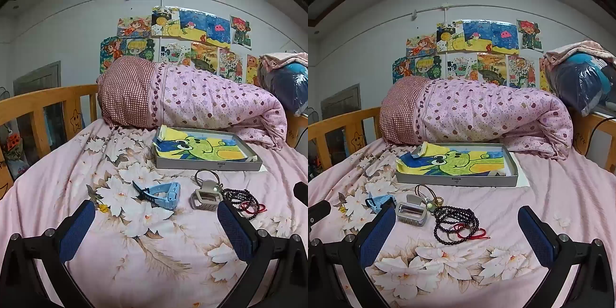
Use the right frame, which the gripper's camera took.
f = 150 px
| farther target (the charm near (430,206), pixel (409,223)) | The charm near (430,206) |
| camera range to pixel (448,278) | 15.0 cm |
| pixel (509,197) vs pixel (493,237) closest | Pixel (493,237) |
